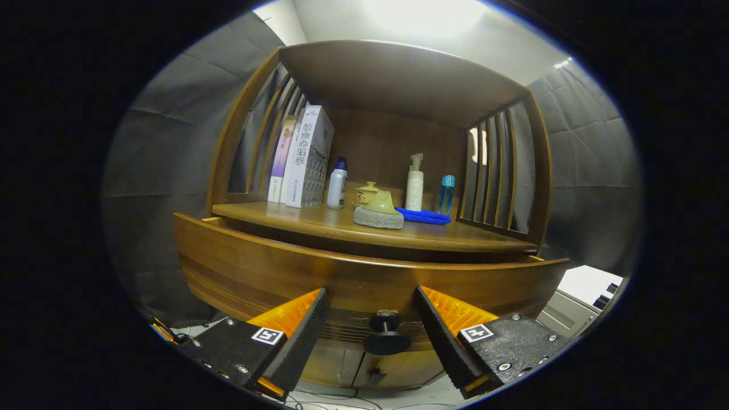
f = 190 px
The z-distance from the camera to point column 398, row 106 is 47 cm.
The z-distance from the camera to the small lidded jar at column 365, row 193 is 43 cm.
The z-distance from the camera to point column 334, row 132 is 53 cm.
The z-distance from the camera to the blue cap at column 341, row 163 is 41 cm.
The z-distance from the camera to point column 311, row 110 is 32 cm.
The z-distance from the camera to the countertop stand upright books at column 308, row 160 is 33 cm.
